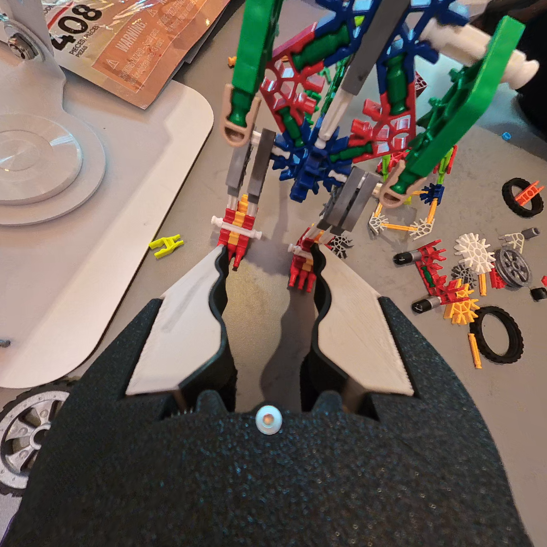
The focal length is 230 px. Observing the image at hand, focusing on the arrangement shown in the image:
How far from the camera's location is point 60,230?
0.444 feet

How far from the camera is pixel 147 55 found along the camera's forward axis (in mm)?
174

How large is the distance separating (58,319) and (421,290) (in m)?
0.243

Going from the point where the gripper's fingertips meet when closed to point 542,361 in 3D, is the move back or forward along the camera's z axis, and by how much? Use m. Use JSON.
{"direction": "forward", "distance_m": 0.040}

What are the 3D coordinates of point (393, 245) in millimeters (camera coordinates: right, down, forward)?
(100, -23, 192)

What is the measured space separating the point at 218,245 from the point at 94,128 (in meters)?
0.124

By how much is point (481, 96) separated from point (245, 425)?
10.2 cm

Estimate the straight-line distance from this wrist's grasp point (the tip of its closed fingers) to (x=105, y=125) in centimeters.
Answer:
14.7

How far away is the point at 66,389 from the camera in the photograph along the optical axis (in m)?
0.113

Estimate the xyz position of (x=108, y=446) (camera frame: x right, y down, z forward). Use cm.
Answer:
(-3.6, 3.8, 5.1)

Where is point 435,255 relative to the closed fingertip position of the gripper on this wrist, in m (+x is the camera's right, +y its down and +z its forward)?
(0.124, 0.002, 0.024)

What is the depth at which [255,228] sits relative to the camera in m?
0.168

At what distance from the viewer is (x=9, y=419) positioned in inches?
4.15

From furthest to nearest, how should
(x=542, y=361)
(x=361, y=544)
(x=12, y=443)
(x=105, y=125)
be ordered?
1. (x=542, y=361)
2. (x=105, y=125)
3. (x=12, y=443)
4. (x=361, y=544)

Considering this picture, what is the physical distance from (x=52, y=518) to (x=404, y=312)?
19.6cm

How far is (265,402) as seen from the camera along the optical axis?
0.448 ft

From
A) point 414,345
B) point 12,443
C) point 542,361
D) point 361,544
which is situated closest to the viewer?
point 361,544

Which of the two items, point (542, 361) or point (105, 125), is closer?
point (105, 125)

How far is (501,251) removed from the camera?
206 millimetres

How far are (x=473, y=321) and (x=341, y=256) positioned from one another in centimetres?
11.7

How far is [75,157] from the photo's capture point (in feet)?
0.463

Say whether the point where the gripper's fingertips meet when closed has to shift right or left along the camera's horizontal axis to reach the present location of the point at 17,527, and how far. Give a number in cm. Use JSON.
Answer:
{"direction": "left", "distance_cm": 4.5}

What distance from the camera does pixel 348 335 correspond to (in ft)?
0.251

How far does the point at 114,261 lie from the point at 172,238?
0.036 metres

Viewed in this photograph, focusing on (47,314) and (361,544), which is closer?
(361,544)

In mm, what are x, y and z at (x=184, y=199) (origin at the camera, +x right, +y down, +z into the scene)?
(-63, -52, 162)

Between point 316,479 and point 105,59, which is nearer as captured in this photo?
point 316,479
